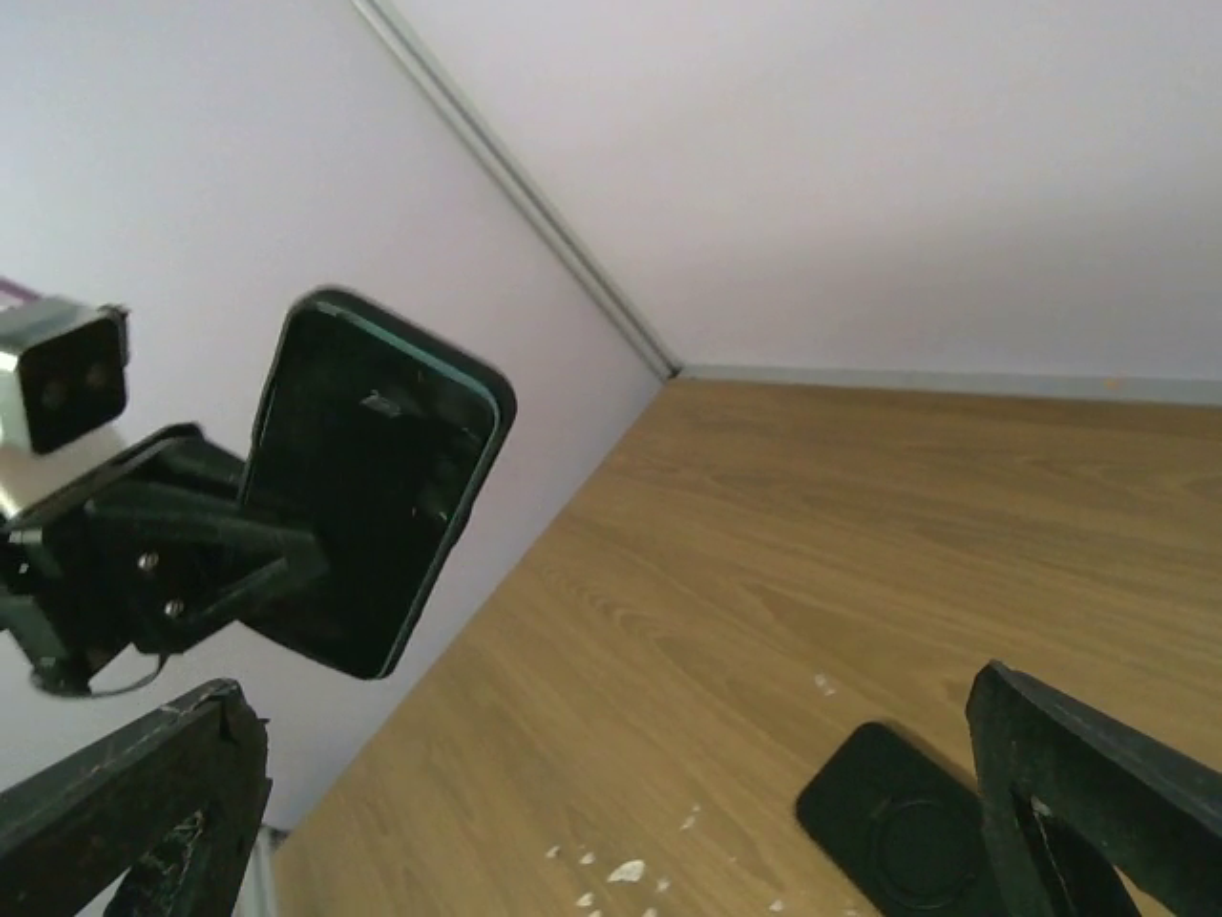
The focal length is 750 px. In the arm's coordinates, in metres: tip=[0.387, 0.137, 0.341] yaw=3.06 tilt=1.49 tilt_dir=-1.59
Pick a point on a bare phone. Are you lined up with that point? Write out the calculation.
Bare phone: pixel (384, 425)
Going straight down, the gripper lands: below the image
Gap right in the image ≈ -0.081 m
Gap up in the image ≈ 0.143 m
Image right, in the arm's axes = (cos(yaw), sin(yaw)) = (cos(3.06), sin(3.06)) = (-0.997, 0.082)
Image up, in the arm's axes = (-sin(yaw), cos(yaw)) = (-0.082, -0.997)
Move = gap right * image right + gap up * image up = -0.081 * (-0.997, 0.082) + 0.143 * (-0.082, -0.997) = (0.069, -0.149) m
Goal = tip + move = (0.387, 0.137) + (0.069, -0.149) = (0.456, -0.012) m
Distance to move = sqrt(0.069^2 + (-0.149)^2) = 0.164 m
Lined up (within 0.02 m)? 0.164 >= 0.02, so no
